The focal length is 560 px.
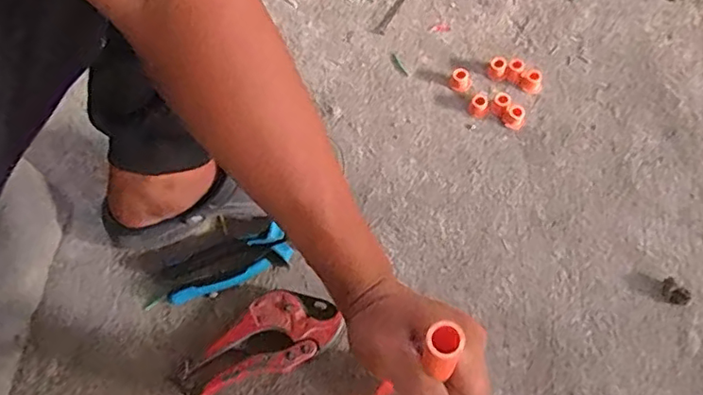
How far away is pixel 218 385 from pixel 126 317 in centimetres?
14.9

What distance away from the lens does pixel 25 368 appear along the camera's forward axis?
64.6 centimetres

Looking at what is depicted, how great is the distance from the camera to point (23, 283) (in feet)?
2.154

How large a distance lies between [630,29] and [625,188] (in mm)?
279

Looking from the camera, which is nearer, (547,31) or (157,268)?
(157,268)

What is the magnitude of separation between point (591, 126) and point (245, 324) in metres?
0.515

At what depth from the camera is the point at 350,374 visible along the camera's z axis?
614 millimetres

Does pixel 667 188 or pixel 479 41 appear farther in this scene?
pixel 479 41

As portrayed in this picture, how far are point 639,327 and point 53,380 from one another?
65.7 centimetres

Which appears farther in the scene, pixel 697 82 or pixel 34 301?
pixel 697 82

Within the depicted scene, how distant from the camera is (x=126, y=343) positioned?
2.133 feet

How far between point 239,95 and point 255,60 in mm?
23

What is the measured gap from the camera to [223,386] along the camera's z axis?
604mm

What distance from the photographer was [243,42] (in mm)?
323

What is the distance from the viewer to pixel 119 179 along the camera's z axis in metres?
0.609

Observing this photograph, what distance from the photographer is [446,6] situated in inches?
33.93

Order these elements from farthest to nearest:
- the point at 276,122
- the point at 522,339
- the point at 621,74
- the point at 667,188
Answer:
the point at 621,74 > the point at 667,188 > the point at 522,339 > the point at 276,122

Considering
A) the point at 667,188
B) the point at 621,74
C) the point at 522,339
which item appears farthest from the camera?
the point at 621,74

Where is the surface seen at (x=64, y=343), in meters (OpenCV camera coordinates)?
(-0.328, 0.167, 0.658)

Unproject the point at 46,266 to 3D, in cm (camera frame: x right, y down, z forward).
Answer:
(-36.7, 8.3, 69.4)

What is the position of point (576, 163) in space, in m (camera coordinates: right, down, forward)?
(0.294, -0.044, 0.716)

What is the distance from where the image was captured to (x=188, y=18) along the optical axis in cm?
30.9

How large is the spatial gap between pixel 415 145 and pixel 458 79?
11.8cm
